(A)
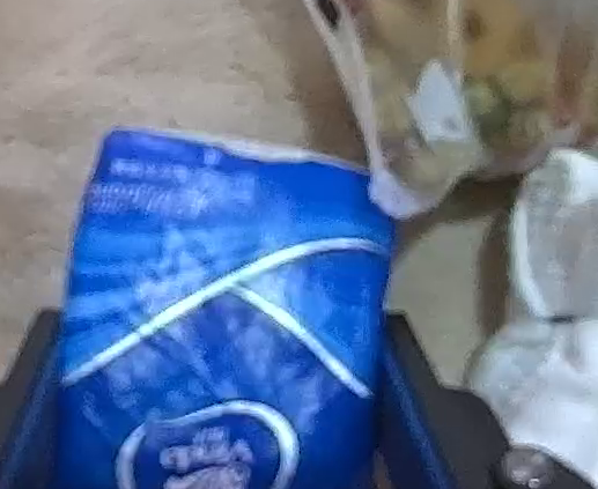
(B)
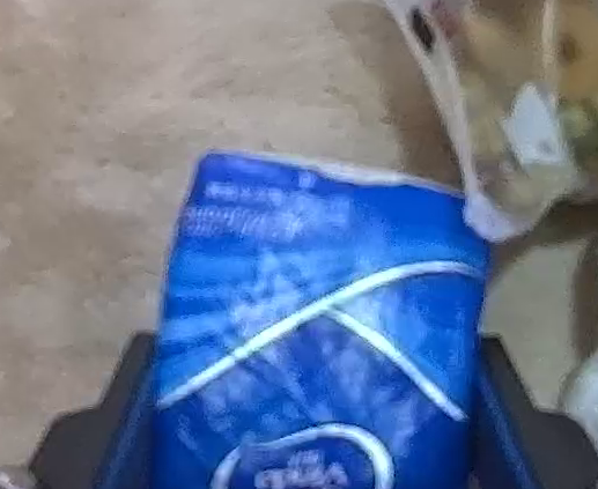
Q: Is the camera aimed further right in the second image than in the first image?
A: No.
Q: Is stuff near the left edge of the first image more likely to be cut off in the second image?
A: No.
